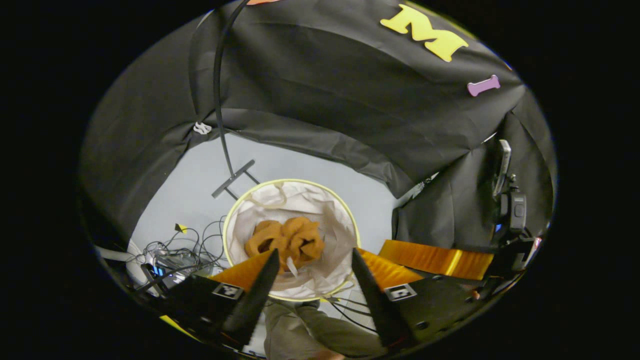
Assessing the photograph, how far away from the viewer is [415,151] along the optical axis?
78.6 cm

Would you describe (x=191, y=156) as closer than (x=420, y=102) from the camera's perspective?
No

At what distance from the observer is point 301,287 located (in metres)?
0.32

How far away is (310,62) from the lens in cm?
45.5

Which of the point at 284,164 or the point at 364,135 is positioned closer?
the point at 364,135

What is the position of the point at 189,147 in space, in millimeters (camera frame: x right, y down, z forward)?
(-839, -257, 747)

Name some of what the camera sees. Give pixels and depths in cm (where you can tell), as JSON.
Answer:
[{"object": "crumpled orange-brown cloth garment", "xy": [284, 240]}, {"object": "light grey floor", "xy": [300, 165], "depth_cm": 100.5}]

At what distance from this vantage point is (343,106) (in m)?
0.67

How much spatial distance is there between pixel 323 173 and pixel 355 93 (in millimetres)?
592

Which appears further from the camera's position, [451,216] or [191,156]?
[191,156]

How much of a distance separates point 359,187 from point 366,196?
0.08 m

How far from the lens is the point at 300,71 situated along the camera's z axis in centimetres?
50.4

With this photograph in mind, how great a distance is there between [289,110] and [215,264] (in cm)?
94.5

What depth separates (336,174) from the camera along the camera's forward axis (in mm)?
1035

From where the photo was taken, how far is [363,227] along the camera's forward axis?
2.956ft

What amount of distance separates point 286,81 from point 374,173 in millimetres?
834

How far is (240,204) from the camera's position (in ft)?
1.12

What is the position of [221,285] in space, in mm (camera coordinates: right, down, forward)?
(-58, 69, 60)
